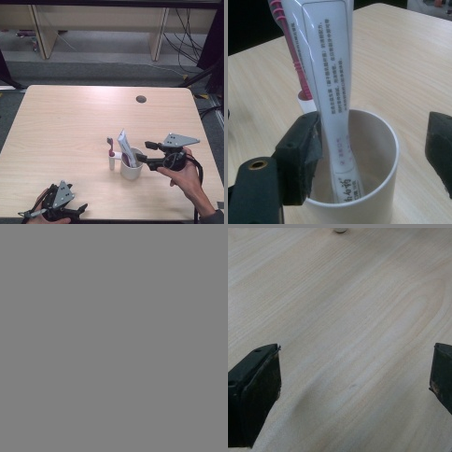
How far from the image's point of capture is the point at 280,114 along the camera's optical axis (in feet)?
1.047

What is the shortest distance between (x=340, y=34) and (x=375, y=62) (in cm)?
28.1

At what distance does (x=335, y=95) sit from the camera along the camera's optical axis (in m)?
0.124

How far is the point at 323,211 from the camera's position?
0.370 ft

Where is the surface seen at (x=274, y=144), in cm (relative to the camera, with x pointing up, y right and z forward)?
(-4.4, -8.7, 27.7)

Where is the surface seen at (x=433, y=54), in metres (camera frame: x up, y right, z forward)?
(0.109, 0.179, 0.372)

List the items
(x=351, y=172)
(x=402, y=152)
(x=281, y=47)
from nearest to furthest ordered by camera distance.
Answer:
(x=351, y=172) < (x=402, y=152) < (x=281, y=47)

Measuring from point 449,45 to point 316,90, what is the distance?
37.3 cm

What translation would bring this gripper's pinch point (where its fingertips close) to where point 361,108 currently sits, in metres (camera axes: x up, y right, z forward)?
(0.011, 0.015, 0.187)

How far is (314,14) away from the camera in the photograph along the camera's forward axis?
111 millimetres

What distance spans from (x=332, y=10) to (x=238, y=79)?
14.18 inches

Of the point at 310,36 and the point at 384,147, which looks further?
the point at 384,147

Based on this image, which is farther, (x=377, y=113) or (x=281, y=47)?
(x=281, y=47)

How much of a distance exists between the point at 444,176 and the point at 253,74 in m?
0.415

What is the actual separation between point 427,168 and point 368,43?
0.312m

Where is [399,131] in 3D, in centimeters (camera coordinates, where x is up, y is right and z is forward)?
(-2.5, 7.7, 25.8)

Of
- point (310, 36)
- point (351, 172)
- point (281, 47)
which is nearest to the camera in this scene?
point (310, 36)

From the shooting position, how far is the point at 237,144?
11.33 inches

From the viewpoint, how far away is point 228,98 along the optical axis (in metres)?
0.374

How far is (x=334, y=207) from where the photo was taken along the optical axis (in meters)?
0.108

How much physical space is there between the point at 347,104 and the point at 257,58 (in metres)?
0.404

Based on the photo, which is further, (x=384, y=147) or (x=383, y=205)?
(x=384, y=147)

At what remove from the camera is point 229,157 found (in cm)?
27.5

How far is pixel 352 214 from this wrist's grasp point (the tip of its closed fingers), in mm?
53

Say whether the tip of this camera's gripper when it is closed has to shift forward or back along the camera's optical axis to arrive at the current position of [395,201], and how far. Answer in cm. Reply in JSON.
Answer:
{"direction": "forward", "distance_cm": 8.5}

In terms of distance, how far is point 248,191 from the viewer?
5.6 cm

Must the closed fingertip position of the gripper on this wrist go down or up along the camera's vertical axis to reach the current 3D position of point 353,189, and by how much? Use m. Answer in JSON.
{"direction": "down", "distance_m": 0.048}
